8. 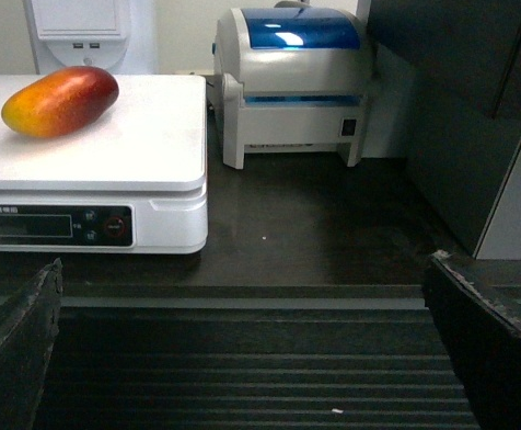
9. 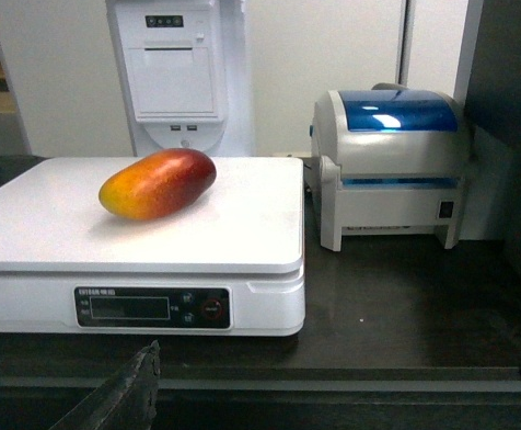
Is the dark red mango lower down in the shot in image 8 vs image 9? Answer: no
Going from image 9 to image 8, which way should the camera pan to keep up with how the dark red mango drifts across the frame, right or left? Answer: left
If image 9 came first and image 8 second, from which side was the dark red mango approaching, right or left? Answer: right
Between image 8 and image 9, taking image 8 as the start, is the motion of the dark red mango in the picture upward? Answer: no
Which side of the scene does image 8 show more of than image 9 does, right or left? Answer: right
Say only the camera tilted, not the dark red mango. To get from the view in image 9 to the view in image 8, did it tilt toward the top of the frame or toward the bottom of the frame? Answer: toward the bottom of the frame
